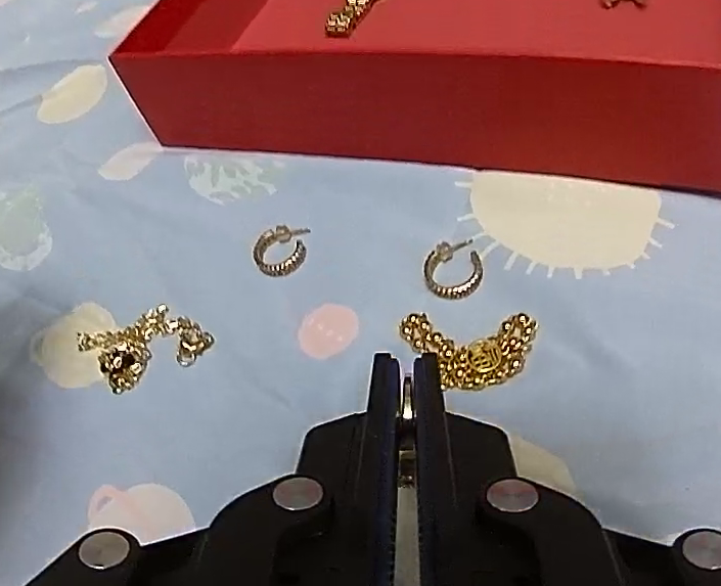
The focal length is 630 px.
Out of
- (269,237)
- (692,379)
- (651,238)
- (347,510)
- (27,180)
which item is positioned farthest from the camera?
(27,180)

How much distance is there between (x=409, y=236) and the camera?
0.647ft

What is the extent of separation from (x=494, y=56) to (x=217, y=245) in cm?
11.3

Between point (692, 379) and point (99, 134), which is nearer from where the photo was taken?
point (692, 379)

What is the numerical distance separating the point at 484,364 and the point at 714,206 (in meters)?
0.090

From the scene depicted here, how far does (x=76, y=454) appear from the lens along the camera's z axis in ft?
0.598

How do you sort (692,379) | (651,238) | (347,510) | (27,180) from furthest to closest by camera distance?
1. (27,180)
2. (651,238)
3. (692,379)
4. (347,510)

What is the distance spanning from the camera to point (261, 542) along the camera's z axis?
0.069 m

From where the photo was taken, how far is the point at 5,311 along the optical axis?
8.80 inches

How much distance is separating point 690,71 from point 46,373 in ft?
0.733

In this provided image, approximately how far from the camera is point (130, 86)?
22.6 cm

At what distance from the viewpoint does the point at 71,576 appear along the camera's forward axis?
6.2cm

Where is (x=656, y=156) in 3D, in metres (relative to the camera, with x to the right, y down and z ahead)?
(0.088, -0.039, 0.170)

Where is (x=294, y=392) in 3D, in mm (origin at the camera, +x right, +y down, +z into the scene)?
(-19, 28, 178)

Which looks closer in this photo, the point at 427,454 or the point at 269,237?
the point at 427,454

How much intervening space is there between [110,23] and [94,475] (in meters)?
0.272

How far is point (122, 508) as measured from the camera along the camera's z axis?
6.66 inches

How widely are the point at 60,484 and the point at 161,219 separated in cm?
10.4

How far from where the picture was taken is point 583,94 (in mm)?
160

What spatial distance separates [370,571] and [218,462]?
0.366ft

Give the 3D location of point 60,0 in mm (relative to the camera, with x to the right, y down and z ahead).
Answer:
(-220, -201, 380)

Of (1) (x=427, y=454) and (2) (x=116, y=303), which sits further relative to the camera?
(2) (x=116, y=303)

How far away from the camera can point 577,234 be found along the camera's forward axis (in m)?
0.182
